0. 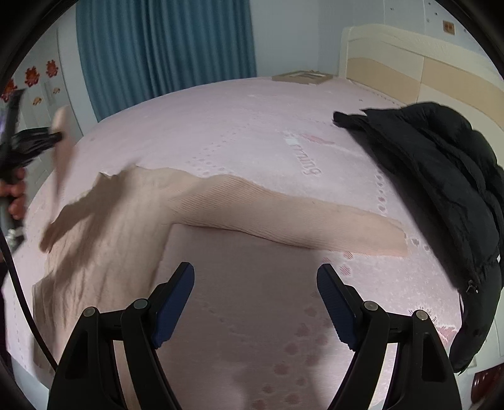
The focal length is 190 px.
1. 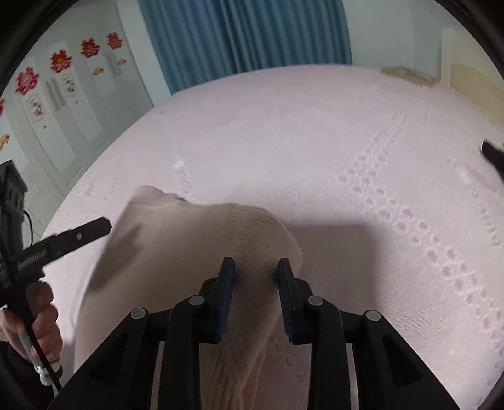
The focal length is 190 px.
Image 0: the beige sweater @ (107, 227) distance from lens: 29 cm.
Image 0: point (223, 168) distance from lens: 39 cm.
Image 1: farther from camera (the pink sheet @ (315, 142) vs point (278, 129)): Point (278, 129).
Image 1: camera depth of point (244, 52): 128 cm.
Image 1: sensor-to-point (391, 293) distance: 14 cm.
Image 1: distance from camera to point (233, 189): 28 cm.
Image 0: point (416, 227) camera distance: 26 cm.
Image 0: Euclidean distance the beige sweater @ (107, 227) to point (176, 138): 36 cm.
